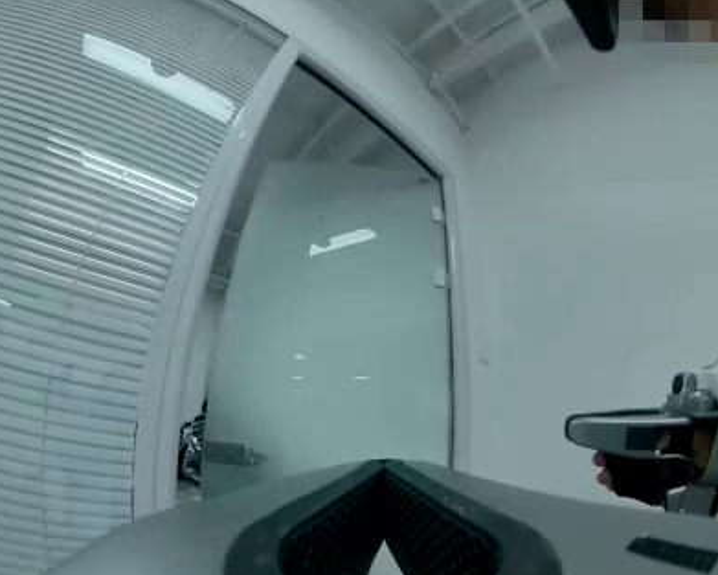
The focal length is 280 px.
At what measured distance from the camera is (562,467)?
0.707m

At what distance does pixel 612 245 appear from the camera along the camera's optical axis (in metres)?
0.864

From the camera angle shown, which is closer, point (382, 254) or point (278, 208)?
point (278, 208)

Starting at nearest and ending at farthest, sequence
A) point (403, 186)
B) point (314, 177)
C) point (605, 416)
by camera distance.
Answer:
point (605, 416) < point (314, 177) < point (403, 186)

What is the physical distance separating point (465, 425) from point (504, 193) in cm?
117.3

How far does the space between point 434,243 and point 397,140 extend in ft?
1.664

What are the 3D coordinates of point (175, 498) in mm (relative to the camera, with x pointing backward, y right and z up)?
(-317, -298, -320)

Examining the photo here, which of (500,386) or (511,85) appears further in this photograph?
(511,85)

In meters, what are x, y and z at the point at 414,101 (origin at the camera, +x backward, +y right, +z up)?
(-1.382, 0.284, 1.017)

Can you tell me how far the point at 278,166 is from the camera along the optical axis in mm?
709

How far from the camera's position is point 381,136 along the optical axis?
112.5 cm

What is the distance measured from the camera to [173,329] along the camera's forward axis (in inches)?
16.16

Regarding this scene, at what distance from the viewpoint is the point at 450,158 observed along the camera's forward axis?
1476mm

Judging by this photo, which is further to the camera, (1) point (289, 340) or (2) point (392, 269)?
(2) point (392, 269)

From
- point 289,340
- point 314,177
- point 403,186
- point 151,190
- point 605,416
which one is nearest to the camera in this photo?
point 605,416

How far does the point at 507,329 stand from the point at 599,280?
16.75 inches

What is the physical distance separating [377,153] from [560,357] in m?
1.059

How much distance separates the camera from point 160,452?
0.332 m

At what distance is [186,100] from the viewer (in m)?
0.530

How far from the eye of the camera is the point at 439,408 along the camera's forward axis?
2.925 feet

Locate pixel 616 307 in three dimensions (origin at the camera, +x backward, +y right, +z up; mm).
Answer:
(-786, 939, -42)

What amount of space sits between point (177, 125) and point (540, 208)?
139.6cm

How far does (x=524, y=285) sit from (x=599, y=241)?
0.368 m
